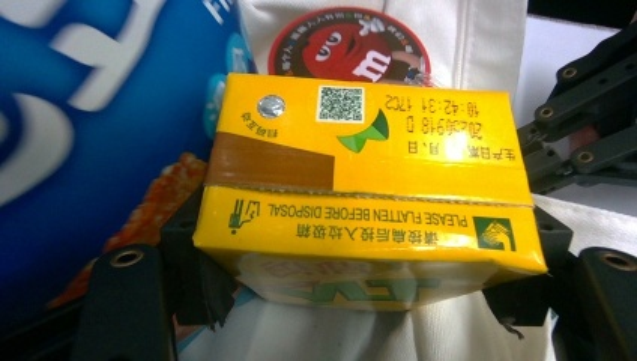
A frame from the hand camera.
> Can you tell how far the surface at <209, 41> is from the camera? Answer in cm. Answer in a sentence.
Seen from the camera, the surface at <209, 41> lies at a depth of 7.6 centimetres.
> How far would I have to move to get from the surface at <209, 41> to the surface at <361, 59> in a straight line? Answer in cm. Answer in a sentence.
distance from the surface at <209, 41> to the surface at <361, 59> is roughly 6.7 centimetres
> depth of the surface at <621, 74>
Answer in cm. Answer in a sentence.
As far as I can tell, the surface at <621, 74> is 13.8 centimetres from the camera.
